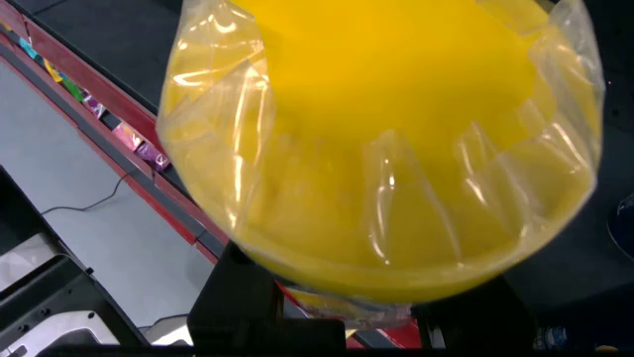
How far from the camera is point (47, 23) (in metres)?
0.479

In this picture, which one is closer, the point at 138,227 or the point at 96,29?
the point at 96,29

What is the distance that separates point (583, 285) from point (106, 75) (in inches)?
21.22

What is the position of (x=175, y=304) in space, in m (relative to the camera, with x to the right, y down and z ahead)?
(-0.492, 0.440, 1.131)

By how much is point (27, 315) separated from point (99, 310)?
0.086 metres

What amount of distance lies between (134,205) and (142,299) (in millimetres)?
384

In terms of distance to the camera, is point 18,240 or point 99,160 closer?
point 18,240

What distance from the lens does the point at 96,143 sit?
55.93 inches

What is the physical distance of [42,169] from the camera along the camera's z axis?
1424mm

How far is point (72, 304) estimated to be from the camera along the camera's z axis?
42.2 centimetres

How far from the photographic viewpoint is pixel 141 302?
1.148 m

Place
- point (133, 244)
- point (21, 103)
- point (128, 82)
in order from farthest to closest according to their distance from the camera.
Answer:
point (21, 103), point (133, 244), point (128, 82)

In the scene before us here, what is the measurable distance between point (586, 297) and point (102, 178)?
158.8cm

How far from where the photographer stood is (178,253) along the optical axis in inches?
47.67

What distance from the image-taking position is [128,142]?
0.883 meters

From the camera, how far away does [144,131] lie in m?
0.387

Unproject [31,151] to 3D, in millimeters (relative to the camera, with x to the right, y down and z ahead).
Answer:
(-1297, -124, 1470)

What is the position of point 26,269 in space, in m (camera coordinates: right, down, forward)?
(-0.380, 0.118, 0.424)

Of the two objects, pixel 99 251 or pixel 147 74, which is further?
pixel 99 251

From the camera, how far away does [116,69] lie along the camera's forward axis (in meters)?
0.416

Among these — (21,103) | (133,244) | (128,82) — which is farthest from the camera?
(21,103)

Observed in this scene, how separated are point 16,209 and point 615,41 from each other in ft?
2.412

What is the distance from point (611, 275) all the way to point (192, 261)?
3.877 feet
